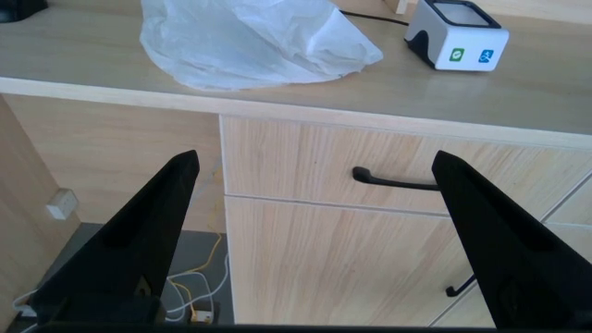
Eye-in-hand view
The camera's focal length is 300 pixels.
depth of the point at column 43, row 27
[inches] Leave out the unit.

16.3

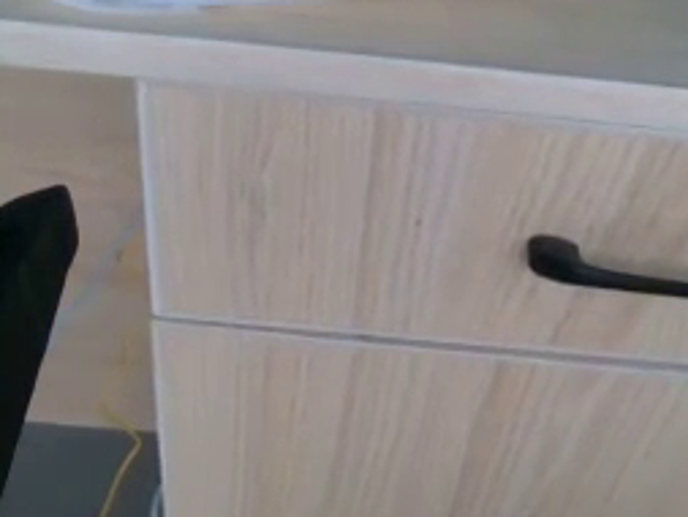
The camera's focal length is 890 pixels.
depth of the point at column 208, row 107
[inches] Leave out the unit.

12.5

